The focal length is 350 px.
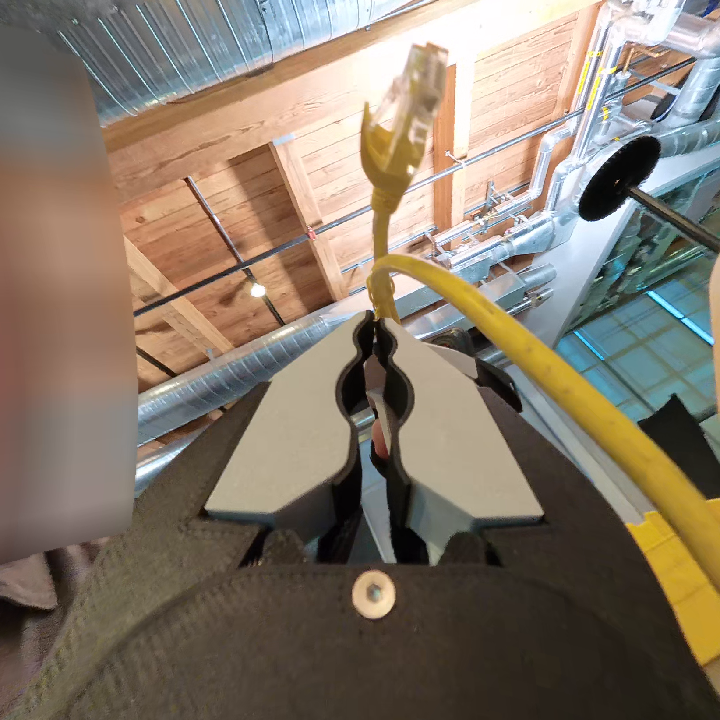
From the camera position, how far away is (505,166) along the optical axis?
3.30 metres

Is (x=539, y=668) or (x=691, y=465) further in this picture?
(x=691, y=465)

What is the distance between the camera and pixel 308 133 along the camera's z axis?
7.821ft

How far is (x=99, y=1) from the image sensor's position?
1049mm

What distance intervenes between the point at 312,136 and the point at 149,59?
1.39 metres

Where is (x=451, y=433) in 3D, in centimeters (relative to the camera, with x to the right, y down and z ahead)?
(2.1, 1.7, 8.0)

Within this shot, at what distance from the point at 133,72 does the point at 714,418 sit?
243.95 inches

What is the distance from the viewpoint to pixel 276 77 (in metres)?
1.66

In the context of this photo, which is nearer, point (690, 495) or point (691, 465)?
point (690, 495)

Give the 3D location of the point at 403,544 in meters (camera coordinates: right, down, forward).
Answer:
(0.027, 0.113, 0.219)

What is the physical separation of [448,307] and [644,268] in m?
3.13

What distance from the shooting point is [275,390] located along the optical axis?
0.09m

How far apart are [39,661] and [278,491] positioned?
33.3cm

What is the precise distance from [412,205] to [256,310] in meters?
1.80

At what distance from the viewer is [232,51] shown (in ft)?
4.12

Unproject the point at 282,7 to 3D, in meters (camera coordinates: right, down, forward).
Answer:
(-0.267, -1.230, 1.211)

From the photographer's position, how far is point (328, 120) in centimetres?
237.1

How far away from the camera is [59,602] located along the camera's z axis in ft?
0.95

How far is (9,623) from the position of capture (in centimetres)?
25.7

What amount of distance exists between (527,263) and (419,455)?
16.367ft

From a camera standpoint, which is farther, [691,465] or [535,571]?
[691,465]
